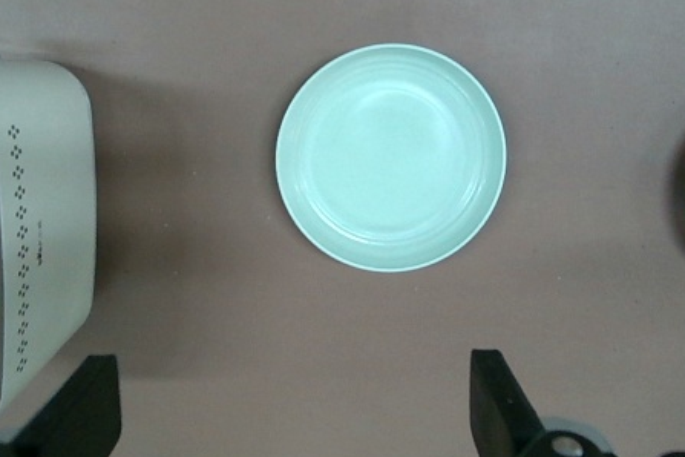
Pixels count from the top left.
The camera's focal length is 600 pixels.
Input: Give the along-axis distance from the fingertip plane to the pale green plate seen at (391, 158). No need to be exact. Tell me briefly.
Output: Approx. 15 in.
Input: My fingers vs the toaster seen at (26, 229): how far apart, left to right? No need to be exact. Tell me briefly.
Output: Estimate: 8 in left.
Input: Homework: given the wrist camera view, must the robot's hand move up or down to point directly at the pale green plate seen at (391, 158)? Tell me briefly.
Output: Up, toward the pale green plate seen at (391, 158).
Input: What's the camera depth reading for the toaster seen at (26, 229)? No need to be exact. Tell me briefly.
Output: 15 in.
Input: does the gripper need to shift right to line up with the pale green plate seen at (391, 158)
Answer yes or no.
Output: Yes.
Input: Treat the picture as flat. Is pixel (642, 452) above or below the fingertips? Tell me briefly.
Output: In the picture, pixel (642, 452) is below the fingertips.
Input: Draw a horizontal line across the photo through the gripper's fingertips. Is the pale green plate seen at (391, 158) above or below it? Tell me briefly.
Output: In the photo, the pale green plate seen at (391, 158) is above the gripper's fingertips.
